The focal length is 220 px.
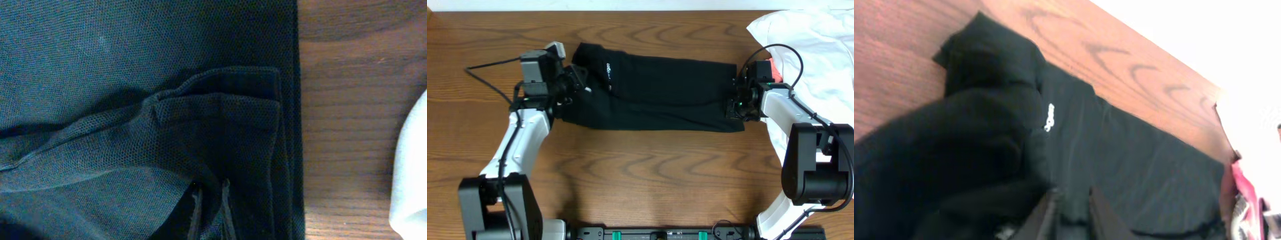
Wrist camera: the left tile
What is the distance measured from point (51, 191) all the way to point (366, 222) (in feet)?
0.499

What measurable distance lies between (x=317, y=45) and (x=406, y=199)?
0.207ft

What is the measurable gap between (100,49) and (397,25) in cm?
10.8

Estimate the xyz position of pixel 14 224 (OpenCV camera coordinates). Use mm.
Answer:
(-120, 64, 131)

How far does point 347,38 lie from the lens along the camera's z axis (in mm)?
74

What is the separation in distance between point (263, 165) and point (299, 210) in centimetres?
2.7

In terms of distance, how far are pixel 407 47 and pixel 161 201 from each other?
0.366 ft

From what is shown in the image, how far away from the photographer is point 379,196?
0.281ft

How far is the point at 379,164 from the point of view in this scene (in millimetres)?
83

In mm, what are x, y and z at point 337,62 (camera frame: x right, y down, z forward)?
(45, -20, 76)

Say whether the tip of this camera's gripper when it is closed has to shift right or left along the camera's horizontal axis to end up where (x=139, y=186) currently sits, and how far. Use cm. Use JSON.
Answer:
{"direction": "left", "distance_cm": 3.3}

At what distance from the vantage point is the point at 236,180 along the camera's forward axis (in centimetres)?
8.9

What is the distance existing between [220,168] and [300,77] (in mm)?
48

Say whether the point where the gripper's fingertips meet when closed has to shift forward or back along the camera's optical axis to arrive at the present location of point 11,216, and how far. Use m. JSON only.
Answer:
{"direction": "forward", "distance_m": 0.034}

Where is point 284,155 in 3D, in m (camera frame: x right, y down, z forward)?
(0.028, 0.014, 0.084)

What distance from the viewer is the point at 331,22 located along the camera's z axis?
7.3cm

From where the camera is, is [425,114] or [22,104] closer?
[425,114]

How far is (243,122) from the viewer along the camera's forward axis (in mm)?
83

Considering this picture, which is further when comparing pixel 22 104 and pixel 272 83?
pixel 22 104

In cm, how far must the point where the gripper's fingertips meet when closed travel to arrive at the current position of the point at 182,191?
1.3

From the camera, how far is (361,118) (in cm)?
7.9

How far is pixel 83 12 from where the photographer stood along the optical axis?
0.280 ft

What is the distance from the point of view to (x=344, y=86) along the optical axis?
7.8 cm

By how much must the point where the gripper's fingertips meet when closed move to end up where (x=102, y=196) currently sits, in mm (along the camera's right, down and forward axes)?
(-55, 4, 13)
